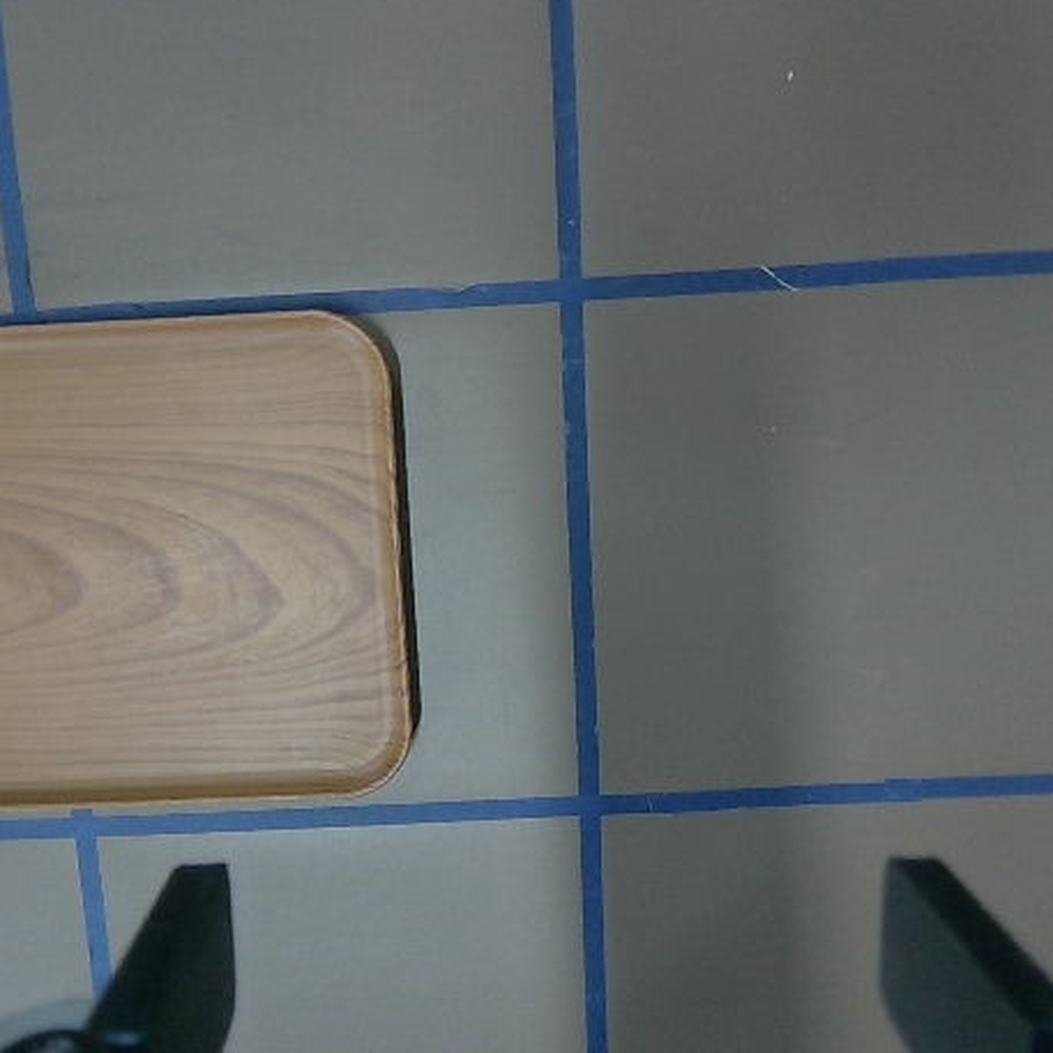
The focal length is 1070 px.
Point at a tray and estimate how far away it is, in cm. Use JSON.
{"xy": [74, 563], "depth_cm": 49.3}
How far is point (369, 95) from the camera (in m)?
0.459
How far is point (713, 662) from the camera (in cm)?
49.7
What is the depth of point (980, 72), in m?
0.452
